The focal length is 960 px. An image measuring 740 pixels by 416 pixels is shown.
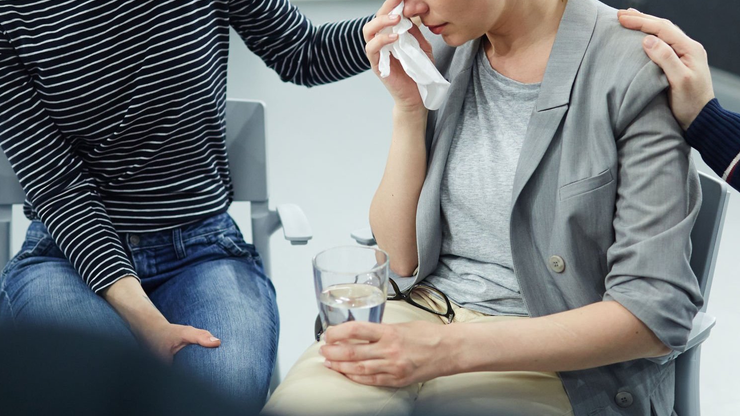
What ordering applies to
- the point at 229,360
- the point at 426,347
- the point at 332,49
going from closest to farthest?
the point at 426,347 < the point at 229,360 < the point at 332,49

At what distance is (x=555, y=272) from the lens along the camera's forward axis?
1400 millimetres

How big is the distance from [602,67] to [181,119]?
792 millimetres

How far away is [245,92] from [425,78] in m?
3.26

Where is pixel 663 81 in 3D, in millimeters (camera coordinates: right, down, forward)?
(410, -177, 1325)

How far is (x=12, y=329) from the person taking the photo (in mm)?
344

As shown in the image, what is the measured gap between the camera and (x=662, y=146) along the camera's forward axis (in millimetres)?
1319

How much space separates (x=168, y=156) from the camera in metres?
1.77

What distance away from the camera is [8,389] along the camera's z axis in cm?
33

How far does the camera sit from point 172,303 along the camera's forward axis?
1.72 meters

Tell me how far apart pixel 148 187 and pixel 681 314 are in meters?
0.97

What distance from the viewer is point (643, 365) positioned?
1424mm

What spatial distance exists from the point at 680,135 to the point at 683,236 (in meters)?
0.14

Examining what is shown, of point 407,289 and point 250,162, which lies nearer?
point 407,289

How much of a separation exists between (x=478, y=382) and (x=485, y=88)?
18.4 inches

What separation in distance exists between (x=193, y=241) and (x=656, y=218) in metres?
0.86

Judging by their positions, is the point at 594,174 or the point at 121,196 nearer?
the point at 594,174

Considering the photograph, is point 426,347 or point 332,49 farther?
point 332,49

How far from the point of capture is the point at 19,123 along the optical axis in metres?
1.69

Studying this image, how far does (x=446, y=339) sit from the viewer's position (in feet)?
4.31

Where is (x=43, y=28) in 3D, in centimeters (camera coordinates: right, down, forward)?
(-57, -31, 165)

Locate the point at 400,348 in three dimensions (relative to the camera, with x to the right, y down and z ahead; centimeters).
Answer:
(4, 19, 131)

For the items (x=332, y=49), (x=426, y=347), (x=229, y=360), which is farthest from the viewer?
(x=332, y=49)
